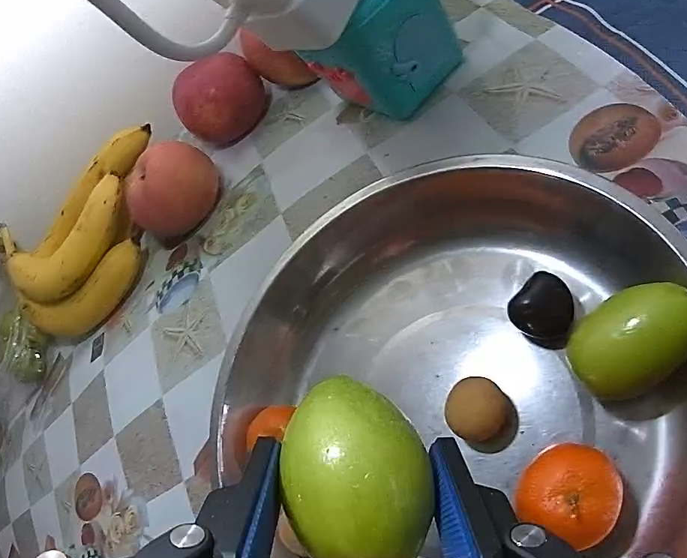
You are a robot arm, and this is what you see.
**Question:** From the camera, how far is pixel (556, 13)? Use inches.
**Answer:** Roughly 9.4 inches.

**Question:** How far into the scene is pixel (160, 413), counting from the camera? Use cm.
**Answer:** About 28.0 centimetres.

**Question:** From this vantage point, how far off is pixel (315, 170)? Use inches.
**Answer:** It's 11.3 inches away.

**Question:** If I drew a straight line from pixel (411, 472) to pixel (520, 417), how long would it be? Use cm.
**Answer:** Straight line: 9.5 centimetres.

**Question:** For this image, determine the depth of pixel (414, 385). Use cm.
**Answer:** Depth: 20.0 centimetres.

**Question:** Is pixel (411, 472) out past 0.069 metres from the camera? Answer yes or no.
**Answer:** yes

